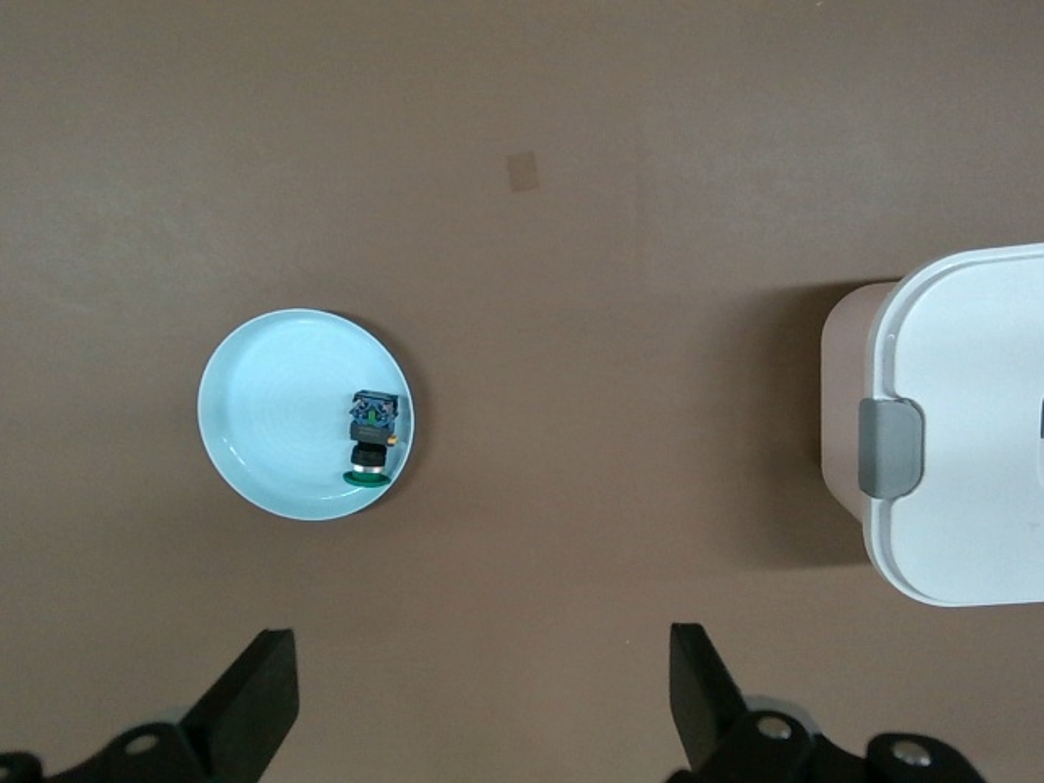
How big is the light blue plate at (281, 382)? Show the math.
Real size ≈ 18.3 cm
Edge pixels: (198, 415), (411, 415)
Size in the image = 411 − 198 = 213 px
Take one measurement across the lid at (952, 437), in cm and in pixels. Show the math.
Real size ≈ 22.6 cm
Edge pixels: (952, 256), (952, 604)
Size in the image = 604 − 256 = 348 px
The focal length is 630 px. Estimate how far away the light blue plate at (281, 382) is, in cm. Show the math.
Depth = focal length × real size ÷ size in the image = 630 × 18.3 ÷ 213 = 54.1 cm
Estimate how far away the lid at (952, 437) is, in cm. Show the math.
Depth = focal length × real size ÷ size in the image = 630 × 22.6 ÷ 348 = 40.9 cm
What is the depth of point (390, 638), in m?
0.591
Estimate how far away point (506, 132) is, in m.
0.510
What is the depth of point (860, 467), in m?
0.412
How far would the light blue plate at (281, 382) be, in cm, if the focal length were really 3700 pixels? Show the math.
Depth = focal length × real size ÷ size in the image = 3700 × 18.3 ÷ 213 = 317.9 cm
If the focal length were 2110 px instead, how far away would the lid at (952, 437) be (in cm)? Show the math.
Depth = focal length × real size ÷ size in the image = 2110 × 22.6 ÷ 348 = 137.0 cm
